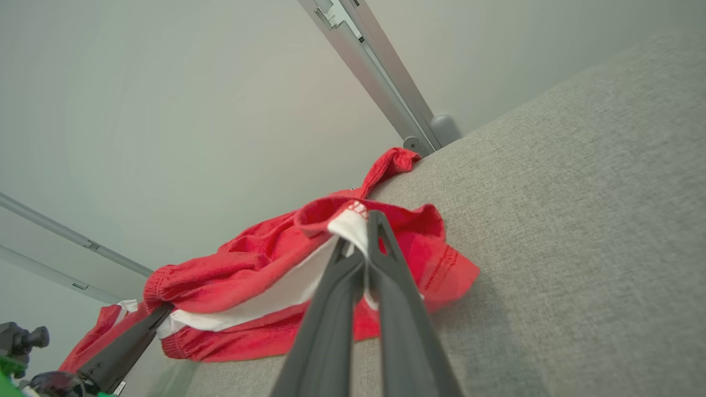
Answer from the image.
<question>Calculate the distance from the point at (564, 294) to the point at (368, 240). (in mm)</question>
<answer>104mm</answer>
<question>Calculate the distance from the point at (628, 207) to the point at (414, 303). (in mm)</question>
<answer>138mm</answer>
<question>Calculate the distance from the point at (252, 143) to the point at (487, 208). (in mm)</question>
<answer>513mm</answer>
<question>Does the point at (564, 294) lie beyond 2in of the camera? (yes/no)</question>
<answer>yes</answer>
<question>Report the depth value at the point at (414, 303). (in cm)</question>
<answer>6.8cm</answer>
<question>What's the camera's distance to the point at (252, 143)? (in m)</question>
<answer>0.585m</answer>
